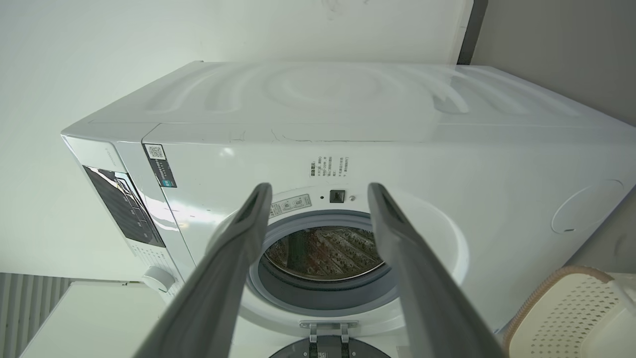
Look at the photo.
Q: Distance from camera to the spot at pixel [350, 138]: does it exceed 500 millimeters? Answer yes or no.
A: no
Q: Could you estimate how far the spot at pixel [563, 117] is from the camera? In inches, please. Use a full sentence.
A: Measured from the camera, the spot at pixel [563, 117] is 14.6 inches away.
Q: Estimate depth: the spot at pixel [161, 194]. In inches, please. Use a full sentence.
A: The spot at pixel [161, 194] appears at a camera distance of 13.1 inches.
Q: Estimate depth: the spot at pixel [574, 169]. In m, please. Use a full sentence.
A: From where the picture was taken, the spot at pixel [574, 169] is about 0.315 meters away.
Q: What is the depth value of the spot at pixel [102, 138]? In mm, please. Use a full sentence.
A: Relative to the camera, the spot at pixel [102, 138] sits at a depth of 292 millimeters.
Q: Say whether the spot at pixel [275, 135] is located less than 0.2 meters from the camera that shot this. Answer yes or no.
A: no
